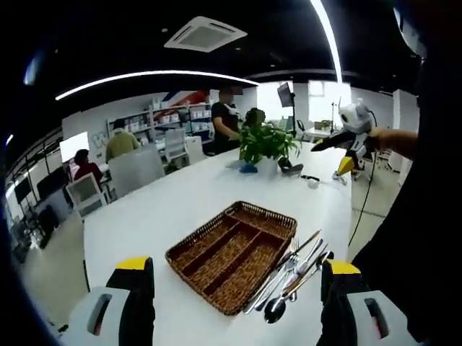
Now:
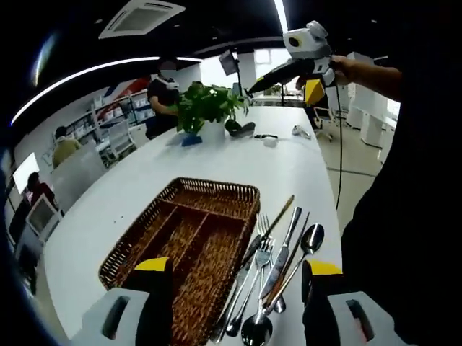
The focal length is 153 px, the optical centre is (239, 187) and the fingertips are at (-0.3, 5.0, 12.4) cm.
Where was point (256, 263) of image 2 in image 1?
[284, 268]
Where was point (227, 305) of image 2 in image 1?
[260, 290]
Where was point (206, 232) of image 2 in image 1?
[257, 243]
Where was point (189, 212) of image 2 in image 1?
[247, 227]
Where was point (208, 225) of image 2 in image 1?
[259, 239]
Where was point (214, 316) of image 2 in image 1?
[250, 295]
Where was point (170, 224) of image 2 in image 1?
[230, 233]
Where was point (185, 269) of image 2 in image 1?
[238, 263]
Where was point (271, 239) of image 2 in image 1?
[298, 255]
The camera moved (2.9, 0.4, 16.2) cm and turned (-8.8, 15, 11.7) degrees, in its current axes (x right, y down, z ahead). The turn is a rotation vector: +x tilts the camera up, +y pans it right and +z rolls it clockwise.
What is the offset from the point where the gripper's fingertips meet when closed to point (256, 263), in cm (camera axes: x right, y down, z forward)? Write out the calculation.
In image 1: (284, 268)
Lens distortion: too large to triangulate
Estimated depth ~ 25.1 cm
Right of the camera ~ 3.1 cm
Down from the camera ~ 13.8 cm
From the fingertips = (right, down, depth) - fingertips = (3.1, 13.8, 25.1) - (-0.3, 5.0, 12.4) = (3.4, 8.8, 12.7) cm
Between the fingers? no
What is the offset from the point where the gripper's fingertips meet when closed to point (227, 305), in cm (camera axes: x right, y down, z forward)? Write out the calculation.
In image 1: (260, 290)
Lens distortion: too large to triangulate
Estimated depth ~ 19.1 cm
Right of the camera ~ -2.0 cm
Down from the camera ~ 19.1 cm
From the fingertips = (right, down, depth) - fingertips = (-2.0, 19.1, 19.1) - (-0.3, 5.0, 12.4) = (-1.7, 14.1, 6.7) cm
Between the fingers? no
